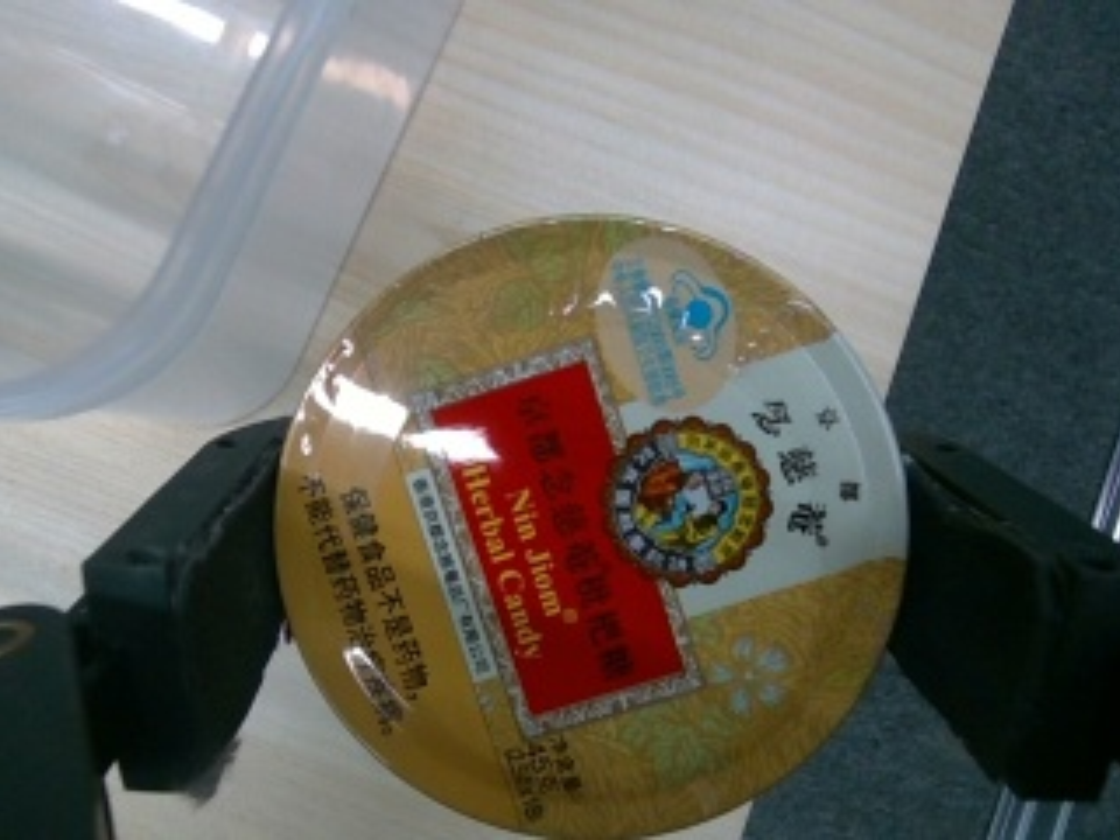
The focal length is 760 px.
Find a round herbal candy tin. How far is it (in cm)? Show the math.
Position in the image: (593, 502)
Endpoints: (278, 526), (904, 526)
Size in the image = 904 - 278 = 626 px
True size ≈ 6.6 cm
Distance = focal length · true size / size in the image = 760 · 6.6 / 626 = 8.0 cm
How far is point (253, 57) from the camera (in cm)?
22.1
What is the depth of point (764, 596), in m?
0.078
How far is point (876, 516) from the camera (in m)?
0.079
